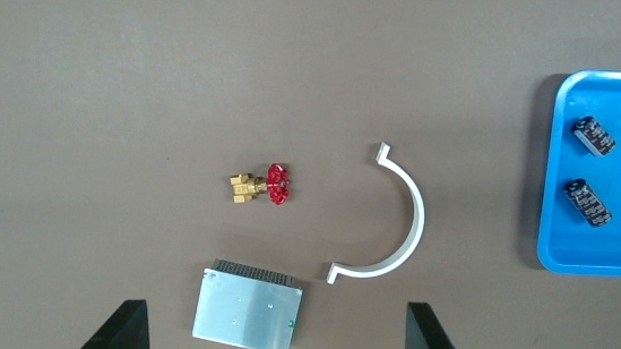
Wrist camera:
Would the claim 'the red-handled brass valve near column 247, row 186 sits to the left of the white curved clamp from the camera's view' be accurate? yes
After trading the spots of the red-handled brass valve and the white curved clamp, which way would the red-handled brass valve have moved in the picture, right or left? right
